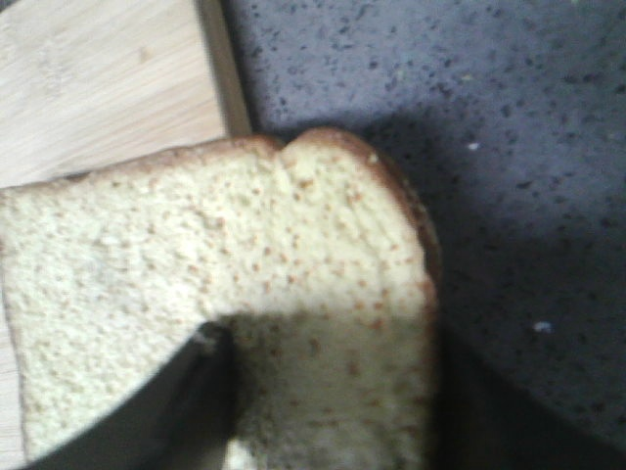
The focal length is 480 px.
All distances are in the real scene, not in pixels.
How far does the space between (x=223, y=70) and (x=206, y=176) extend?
0.053m

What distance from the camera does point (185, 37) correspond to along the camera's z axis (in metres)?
0.146

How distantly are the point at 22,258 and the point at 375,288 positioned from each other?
119 mm

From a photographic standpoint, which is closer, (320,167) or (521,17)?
(320,167)

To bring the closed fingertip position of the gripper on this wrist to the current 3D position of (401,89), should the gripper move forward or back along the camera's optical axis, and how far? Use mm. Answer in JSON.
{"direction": "forward", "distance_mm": 20}

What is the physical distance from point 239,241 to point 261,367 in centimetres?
2.7

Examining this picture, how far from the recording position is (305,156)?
0.093m

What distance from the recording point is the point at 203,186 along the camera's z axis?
108mm

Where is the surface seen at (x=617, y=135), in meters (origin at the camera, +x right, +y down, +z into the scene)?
(0.073, -0.021, 0.116)

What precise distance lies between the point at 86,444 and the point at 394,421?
50 mm

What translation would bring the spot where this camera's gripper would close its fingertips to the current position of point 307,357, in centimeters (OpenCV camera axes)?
(-0.3, -0.6, -2.3)

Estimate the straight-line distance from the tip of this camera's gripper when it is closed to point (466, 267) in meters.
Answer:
0.046

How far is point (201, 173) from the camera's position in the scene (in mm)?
108

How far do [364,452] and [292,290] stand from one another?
0.032 metres

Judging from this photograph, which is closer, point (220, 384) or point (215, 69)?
point (220, 384)

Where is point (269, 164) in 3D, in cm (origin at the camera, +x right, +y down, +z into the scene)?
(-0.8, -1.2, 9.9)

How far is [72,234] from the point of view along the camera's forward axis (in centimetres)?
13.6

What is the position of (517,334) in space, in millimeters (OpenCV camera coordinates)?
(54, 28, 125)

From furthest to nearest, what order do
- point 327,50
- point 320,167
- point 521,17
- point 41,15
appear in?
1. point 41,15
2. point 327,50
3. point 521,17
4. point 320,167

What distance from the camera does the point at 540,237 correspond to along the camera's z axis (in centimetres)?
12.3

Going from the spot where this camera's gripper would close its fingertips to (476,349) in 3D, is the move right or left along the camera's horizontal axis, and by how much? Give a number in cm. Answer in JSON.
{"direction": "right", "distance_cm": 4.2}

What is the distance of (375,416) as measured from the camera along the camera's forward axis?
3.41 inches

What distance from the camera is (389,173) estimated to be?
3.48 inches

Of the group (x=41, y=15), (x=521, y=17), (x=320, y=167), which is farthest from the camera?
(x=41, y=15)

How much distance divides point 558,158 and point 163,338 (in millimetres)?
107

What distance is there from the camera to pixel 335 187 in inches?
3.54

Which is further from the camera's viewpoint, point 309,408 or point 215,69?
point 215,69
